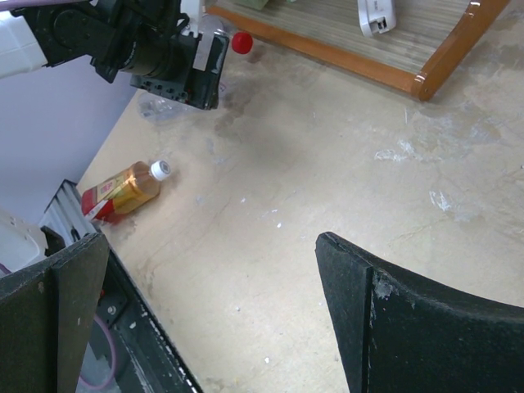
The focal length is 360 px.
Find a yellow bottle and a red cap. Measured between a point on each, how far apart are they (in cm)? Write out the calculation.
Yellow bottle: pixel (129, 188), depth ~ 58.5 cm
Red cap: pixel (242, 41), depth ~ 54.8 cm
Offset in the image plane ~ 29.3 cm
Depth offset = 58.5 - 54.8 = 3.7 cm
Total distance = sqrt(offset in the image plane**2 + depth offset**2) = sqrt(29.3**2 + 3.7**2) = 29.5 cm
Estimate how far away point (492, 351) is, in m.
0.056
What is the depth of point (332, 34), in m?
0.493
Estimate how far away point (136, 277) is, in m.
0.596
